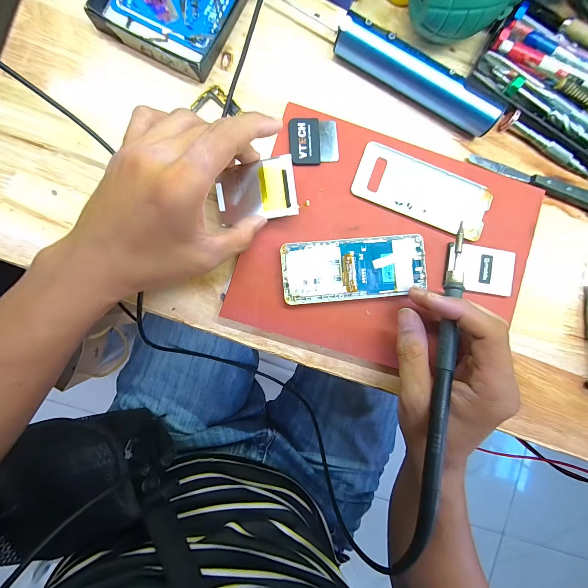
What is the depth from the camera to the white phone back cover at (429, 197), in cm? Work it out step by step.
Opposite edges: (358, 166), (484, 216)
Physical size parallel to the image plane ≈ 11.9 cm
Size in the image = √((484 − 358)² + (216 − 166)²) = 136 px
Focal length ≈ 280 px
Depth = focal length × physical size ÷ size in the image = 280 × 11.9 ÷ 136 = 24.5 cm
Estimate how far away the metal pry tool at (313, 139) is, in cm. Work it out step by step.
Opposite edges: (288, 141), (338, 141)
Physical size parallel to the image plane ≈ 4.2 cm
Size in the image = 338 − 288 = 50 px
Depth = focal length × physical size ÷ size in the image = 280 × 4.2 ÷ 50 = 23.5 cm
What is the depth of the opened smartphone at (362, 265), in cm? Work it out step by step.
Opposite edges: (281, 275), (425, 263)
Physical size parallel to the image plane ≈ 12.1 cm
Size in the image = √((425 − 281)² + (275 − 263)²) = 144 px
Depth = focal length × physical size ÷ size in the image = 280 × 12.1 ÷ 144 = 23.5 cm
